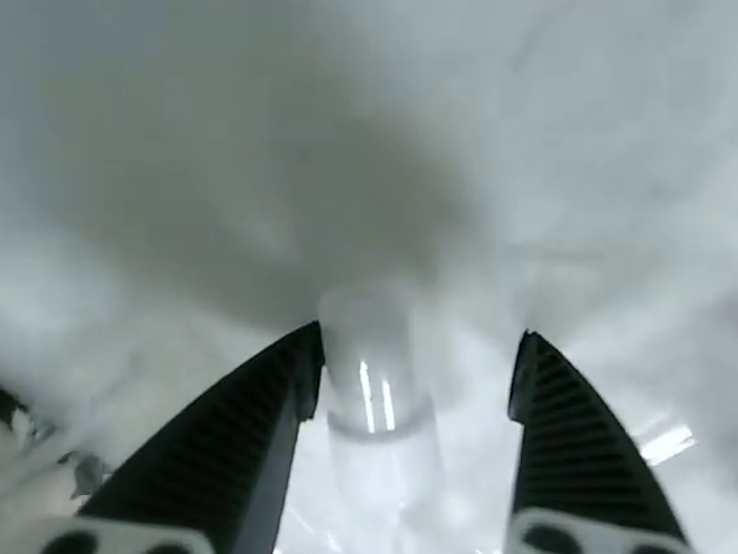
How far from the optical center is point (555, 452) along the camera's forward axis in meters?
0.095

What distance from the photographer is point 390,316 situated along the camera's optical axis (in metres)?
0.132

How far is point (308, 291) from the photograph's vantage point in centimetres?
12.9

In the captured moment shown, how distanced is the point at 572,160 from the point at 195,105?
73mm

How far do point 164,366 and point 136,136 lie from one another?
0.170ft

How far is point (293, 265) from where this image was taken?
0.126m

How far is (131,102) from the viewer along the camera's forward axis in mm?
111

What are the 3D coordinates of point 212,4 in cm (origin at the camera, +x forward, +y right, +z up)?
(10.5, -2.7, 4.8)

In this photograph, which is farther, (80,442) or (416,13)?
(80,442)

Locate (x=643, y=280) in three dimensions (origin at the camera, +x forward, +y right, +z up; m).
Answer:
(0.129, 0.060, -0.001)

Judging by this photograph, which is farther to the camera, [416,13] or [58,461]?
[58,461]

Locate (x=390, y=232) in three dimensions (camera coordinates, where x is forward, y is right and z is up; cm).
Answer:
(12.4, 0.5, 0.9)

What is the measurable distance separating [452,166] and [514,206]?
1.6cm

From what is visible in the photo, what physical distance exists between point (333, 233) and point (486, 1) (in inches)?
2.04

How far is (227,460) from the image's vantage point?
0.311 feet

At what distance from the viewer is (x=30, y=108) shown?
0.363 ft

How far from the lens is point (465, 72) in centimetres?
11.0

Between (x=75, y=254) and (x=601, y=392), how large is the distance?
12.3 centimetres

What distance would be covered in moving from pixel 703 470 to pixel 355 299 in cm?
10.3

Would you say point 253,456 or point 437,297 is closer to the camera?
point 253,456

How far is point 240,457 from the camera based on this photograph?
96mm
